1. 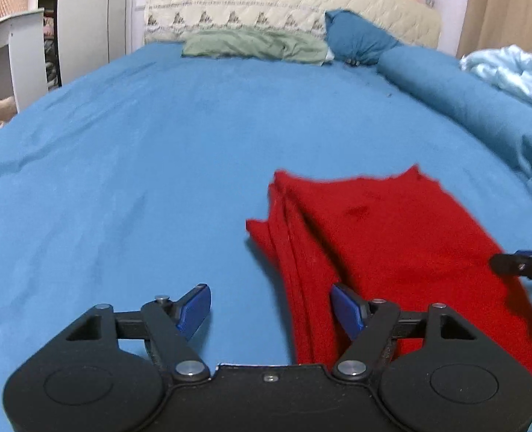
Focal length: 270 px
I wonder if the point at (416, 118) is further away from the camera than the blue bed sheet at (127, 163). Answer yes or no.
yes

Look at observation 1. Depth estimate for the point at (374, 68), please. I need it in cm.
116.5 cm

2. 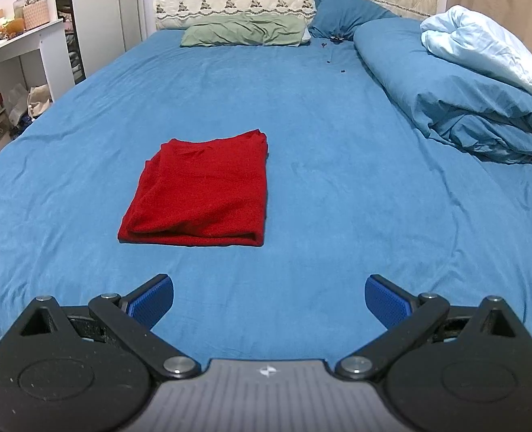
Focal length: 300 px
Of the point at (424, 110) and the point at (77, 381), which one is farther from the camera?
the point at (424, 110)

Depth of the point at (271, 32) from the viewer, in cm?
132.3 cm

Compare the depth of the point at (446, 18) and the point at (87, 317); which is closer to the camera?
the point at (87, 317)

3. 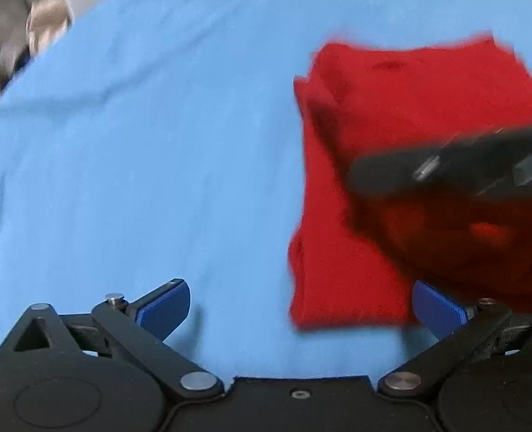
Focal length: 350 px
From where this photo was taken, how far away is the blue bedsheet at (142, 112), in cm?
27.4 cm

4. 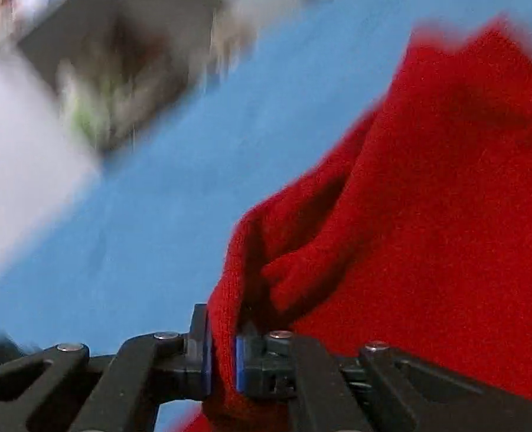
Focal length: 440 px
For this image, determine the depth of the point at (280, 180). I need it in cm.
33.9 cm

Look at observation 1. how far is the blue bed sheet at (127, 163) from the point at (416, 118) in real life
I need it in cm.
64.8 cm

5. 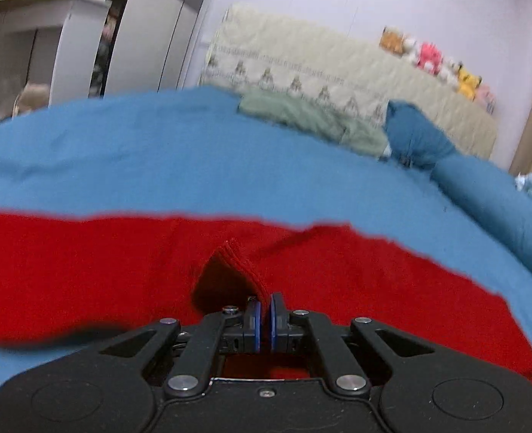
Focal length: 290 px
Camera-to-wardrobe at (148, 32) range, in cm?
99.2 cm

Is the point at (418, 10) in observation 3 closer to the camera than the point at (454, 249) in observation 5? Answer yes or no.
yes

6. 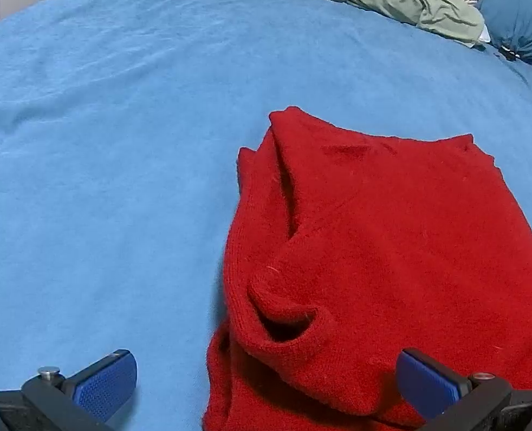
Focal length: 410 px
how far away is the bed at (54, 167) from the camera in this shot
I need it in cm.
24.5 cm

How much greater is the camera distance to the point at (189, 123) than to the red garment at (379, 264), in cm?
13.4 cm

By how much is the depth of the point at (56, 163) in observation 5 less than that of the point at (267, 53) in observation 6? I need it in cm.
22.9 cm

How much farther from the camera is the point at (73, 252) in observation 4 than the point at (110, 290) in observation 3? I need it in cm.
22.6 cm

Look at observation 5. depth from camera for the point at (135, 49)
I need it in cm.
96.6 cm

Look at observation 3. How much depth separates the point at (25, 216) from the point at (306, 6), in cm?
18.2 cm

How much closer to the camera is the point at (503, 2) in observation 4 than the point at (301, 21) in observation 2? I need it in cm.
96.1 cm

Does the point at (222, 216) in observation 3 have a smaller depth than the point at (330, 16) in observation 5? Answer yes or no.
yes

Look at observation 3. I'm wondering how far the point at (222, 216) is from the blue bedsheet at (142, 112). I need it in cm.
13.8 cm

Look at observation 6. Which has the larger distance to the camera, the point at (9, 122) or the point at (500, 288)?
the point at (9, 122)

